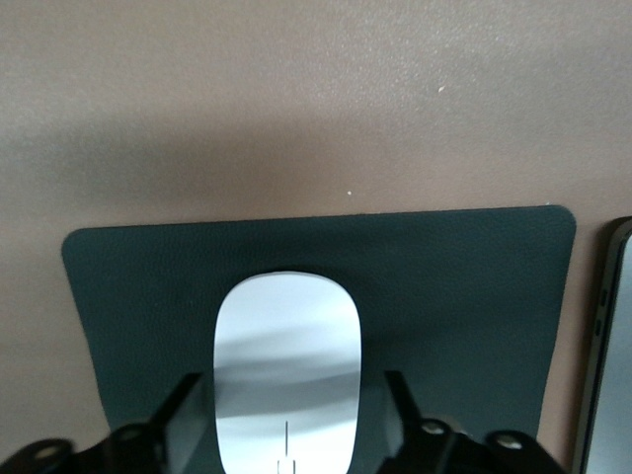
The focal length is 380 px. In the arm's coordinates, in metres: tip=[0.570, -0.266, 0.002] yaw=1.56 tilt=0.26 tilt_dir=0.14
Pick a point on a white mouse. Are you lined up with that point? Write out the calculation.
White mouse: at (286, 365)
Where the gripper would land: (295, 385)
Gap right in the picture ≈ -0.002 m
Gap up in the picture ≈ 0.018 m
Picture right, in the arm's axes = (cos(yaw), sin(yaw)) = (cos(1.56), sin(1.56)) = (0.011, 1.000)
Picture up, in the arm's axes = (-sin(yaw), cos(yaw)) = (-1.000, 0.011)
Move = gap right × picture right + gap up × picture up = -0.002 × (0.011, 1.000) + 0.018 × (-1.000, 0.011) = (-0.018, -0.002) m
Goal = tip + move = (0.570, -0.266) + (-0.018, -0.002) = (0.552, -0.268) m
Distance to move = √((-0.018)² + (-0.002)²) = 0.018 m
Lined up (within 0.02 m)? 0.018 < 0.02, so yes
